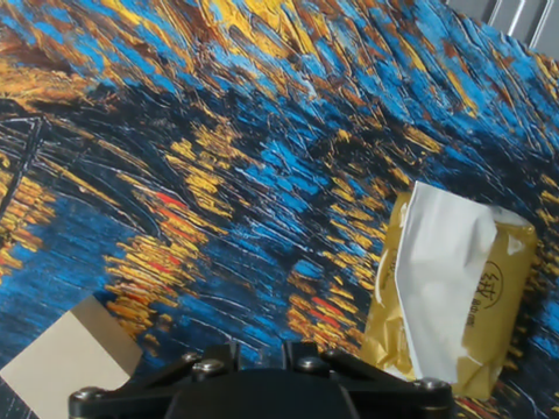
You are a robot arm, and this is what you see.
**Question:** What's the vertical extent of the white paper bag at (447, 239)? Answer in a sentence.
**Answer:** I'd say 9 centimeters.

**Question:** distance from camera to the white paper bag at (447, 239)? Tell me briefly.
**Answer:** About 34 centimeters.

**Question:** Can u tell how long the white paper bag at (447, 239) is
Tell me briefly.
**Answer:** About 11 centimeters.

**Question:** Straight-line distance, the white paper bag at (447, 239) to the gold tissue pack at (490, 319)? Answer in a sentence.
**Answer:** I get 7 centimeters.

